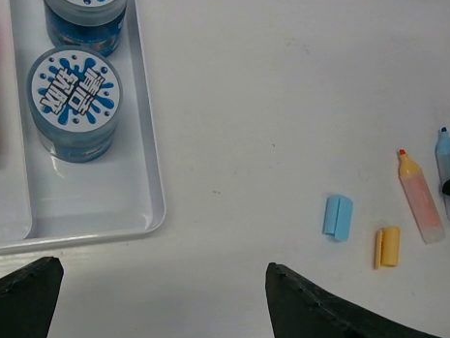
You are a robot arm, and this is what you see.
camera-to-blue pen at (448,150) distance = 41.2 cm.
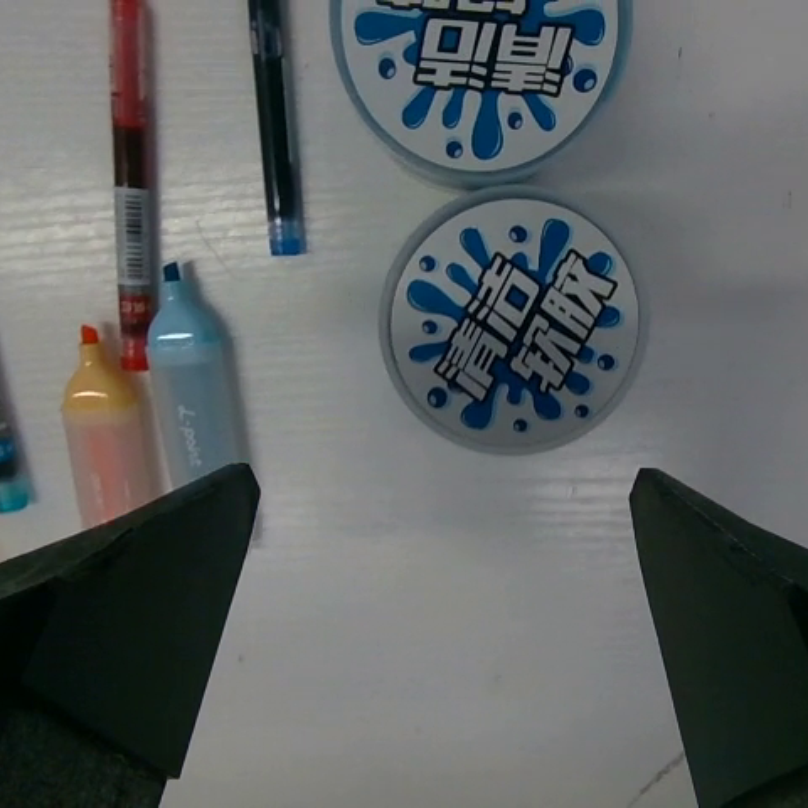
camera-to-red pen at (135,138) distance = 19.7 cm.
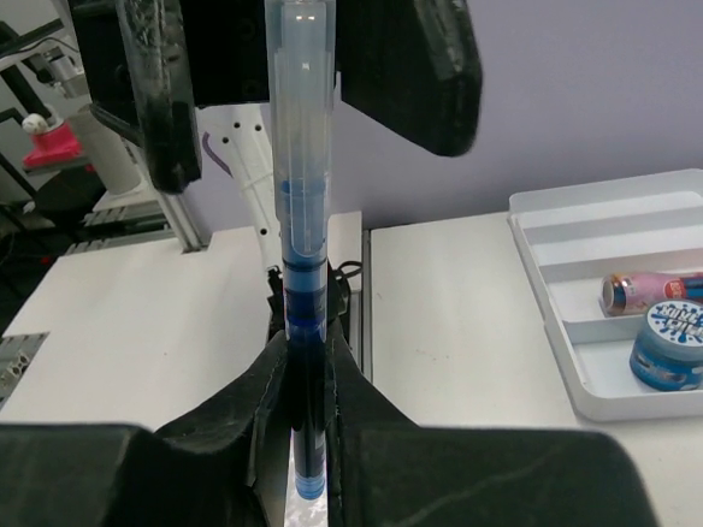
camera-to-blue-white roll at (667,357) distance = 43.9 cm.
